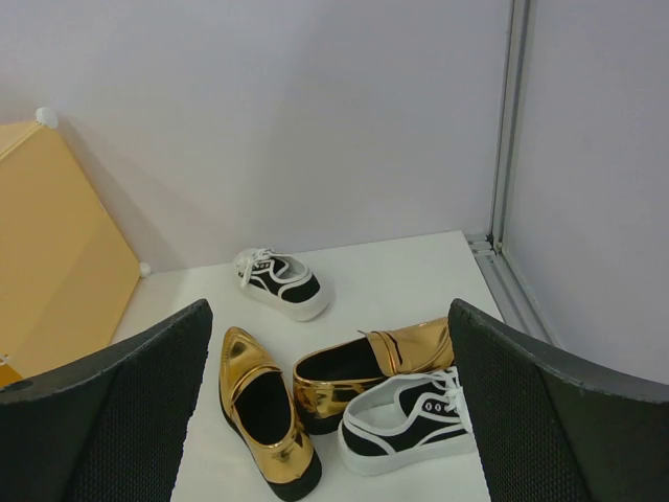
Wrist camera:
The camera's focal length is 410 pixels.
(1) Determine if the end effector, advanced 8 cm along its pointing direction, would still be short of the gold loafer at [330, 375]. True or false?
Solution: true
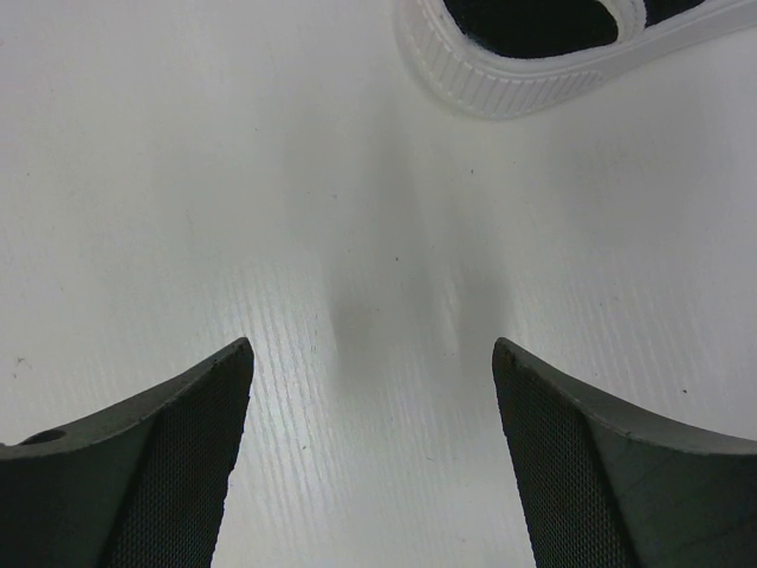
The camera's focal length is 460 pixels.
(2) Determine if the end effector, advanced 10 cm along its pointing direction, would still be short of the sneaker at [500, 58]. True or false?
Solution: false
